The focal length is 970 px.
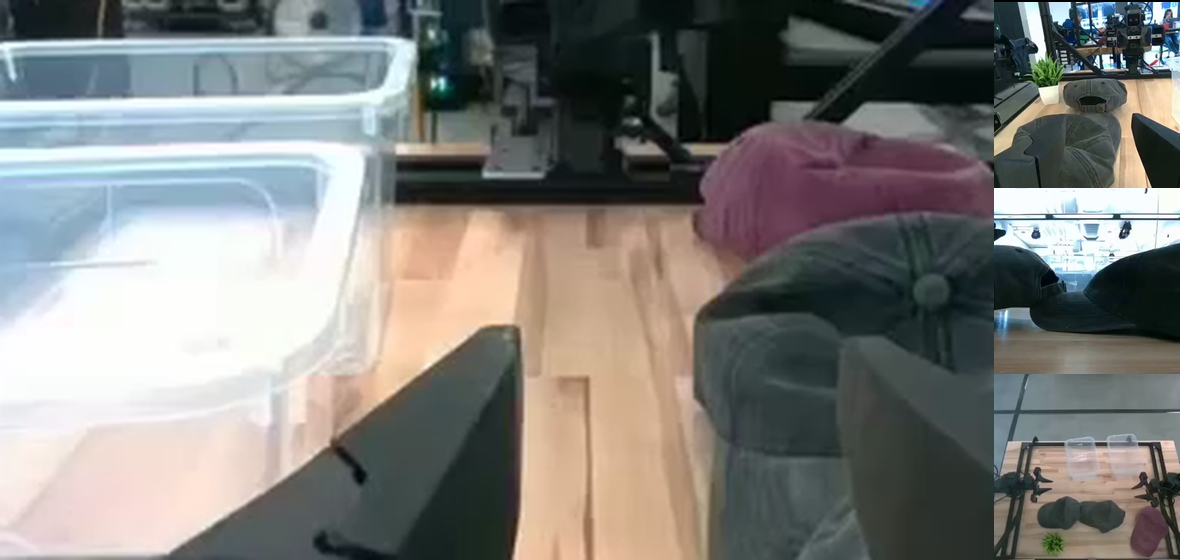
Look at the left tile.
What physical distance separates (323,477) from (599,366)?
17.87 inches

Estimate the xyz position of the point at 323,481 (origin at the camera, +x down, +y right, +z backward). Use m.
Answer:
(0.014, -0.012, -0.072)

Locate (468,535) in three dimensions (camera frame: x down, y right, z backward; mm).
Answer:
(20, -2, -79)

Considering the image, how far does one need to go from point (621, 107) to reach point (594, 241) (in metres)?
0.125

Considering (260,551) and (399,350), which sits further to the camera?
(399,350)

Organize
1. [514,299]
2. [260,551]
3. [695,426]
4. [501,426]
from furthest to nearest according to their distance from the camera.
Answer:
[514,299] → [695,426] → [501,426] → [260,551]

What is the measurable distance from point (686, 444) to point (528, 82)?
0.396 m

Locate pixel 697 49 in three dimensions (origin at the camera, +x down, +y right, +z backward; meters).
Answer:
(-0.278, 0.243, -1.128)

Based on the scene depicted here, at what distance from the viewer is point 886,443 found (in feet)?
0.299

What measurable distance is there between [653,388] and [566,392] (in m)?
0.044

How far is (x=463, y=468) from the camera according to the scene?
76mm

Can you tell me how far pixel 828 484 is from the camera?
12.63 inches

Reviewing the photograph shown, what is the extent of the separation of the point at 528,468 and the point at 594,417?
0.169ft

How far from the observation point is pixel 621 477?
0.428 meters

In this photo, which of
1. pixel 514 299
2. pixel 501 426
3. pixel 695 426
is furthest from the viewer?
pixel 514 299

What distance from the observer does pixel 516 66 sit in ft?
2.480

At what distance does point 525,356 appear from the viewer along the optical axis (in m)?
0.535

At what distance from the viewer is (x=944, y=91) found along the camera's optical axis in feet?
2.963

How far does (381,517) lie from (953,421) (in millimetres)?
49

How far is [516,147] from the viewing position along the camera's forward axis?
0.802 metres

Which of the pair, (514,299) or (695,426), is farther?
(514,299)

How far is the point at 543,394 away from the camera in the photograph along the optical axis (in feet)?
1.629

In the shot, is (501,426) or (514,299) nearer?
(501,426)
